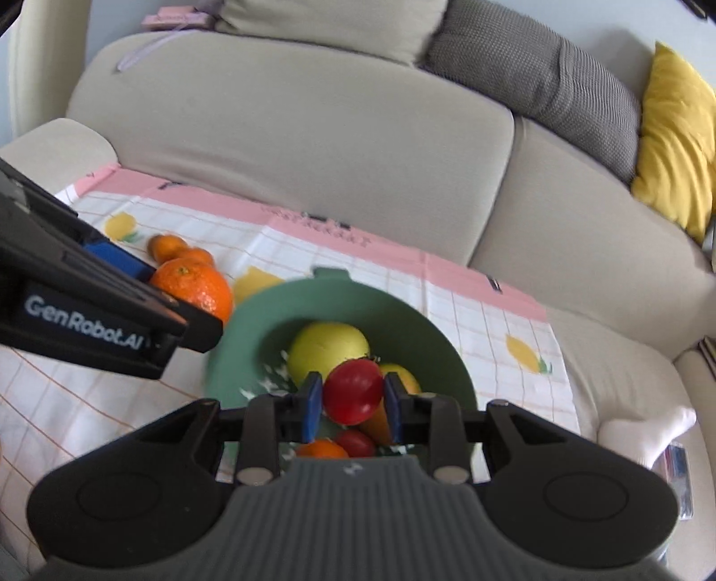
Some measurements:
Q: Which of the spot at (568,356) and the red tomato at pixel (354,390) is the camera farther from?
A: The spot at (568,356).
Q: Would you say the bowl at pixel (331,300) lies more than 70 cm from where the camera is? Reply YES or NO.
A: NO.
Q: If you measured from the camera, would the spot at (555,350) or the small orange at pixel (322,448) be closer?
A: The small orange at pixel (322,448).
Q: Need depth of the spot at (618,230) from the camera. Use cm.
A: ~51.6 cm.
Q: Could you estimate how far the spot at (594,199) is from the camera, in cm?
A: ~50.6 cm.
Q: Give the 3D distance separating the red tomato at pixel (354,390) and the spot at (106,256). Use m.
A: ~0.128 m.
